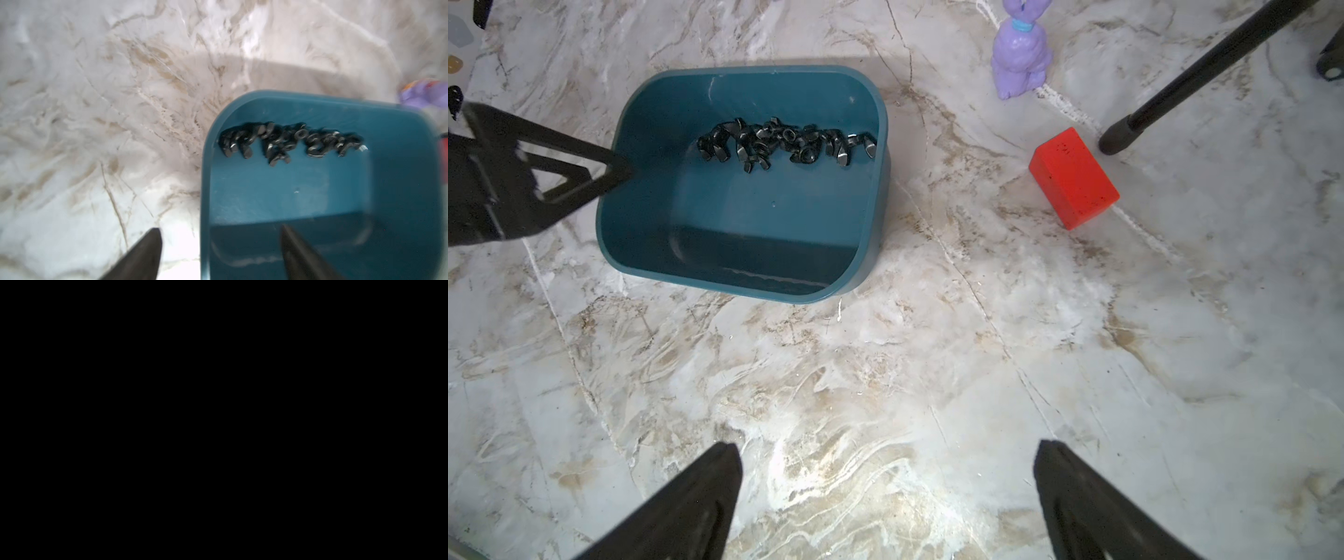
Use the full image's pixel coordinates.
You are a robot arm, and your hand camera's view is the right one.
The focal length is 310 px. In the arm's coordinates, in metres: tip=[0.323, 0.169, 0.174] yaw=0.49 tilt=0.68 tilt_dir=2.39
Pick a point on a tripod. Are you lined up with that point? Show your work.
Tripod: pixel (1176, 82)
Spot straight below the gripper: (941, 385)
Offset right in the picture ~ 0.143 m
Offset up in the picture ~ 0.171 m
Picture right, in the arm's axes = (cos(yaw), sin(yaw)) = (cos(0.49), sin(0.49)) = (0.882, 0.471)
Picture up, in the arm's axes = (-sin(yaw), cos(yaw)) = (-0.471, 0.882)
Move = offset right * picture right + offset up * picture up = 0.143 * (0.882, 0.471) + 0.171 * (-0.471, 0.882) = (0.046, 0.218) m
Target = tip + move = (0.323, 0.169) + (0.046, 0.218) = (0.369, 0.387) m
Length of the move = sqrt(0.046**2 + 0.218**2) = 0.223 m
Lined up (within 0.02 m)? 0.223 >= 0.02, so no
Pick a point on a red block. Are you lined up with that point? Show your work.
Red block: pixel (1072, 177)
Spot straight below the gripper: (941, 385)
Offset right in the picture ~ 0.093 m
Offset up in the picture ~ 0.135 m
Picture right, in the arm's axes = (cos(yaw), sin(yaw)) = (cos(0.49), sin(0.49)) = (0.882, 0.471)
Picture up, in the arm's axes = (-sin(yaw), cos(yaw)) = (-0.471, 0.882)
Move = offset right * picture right + offset up * picture up = 0.093 * (0.882, 0.471) + 0.135 * (-0.471, 0.882) = (0.018, 0.163) m
Target = tip + move = (0.323, 0.169) + (0.018, 0.163) = (0.341, 0.332) m
Length of the move = sqrt(0.018**2 + 0.163**2) = 0.164 m
Lined up (within 0.02 m)? 0.164 >= 0.02, so no
